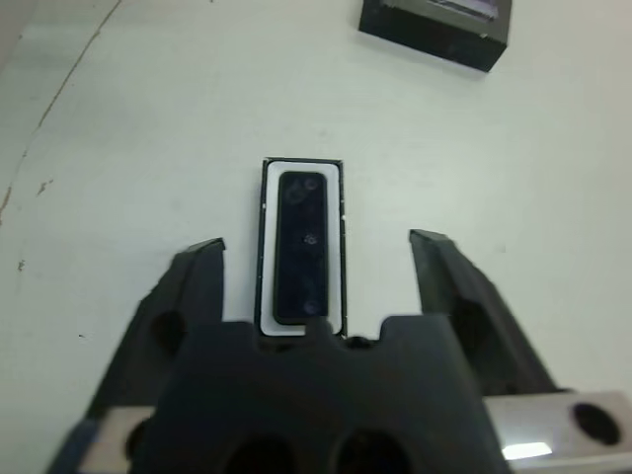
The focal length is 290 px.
1. How far does the spot at 77,396 lie from the point of view of this shot, in mm?
147 mm
2. How far does the spot at 131,301 lie from the point of view of this shot, in mm?
162 mm
3. How far does the spot at 201,24 lie from the point of view of this shot, in mm?
215 mm
4. How far does the spot at 432,209 lie from the point of view of this shot, in mm?
196 mm
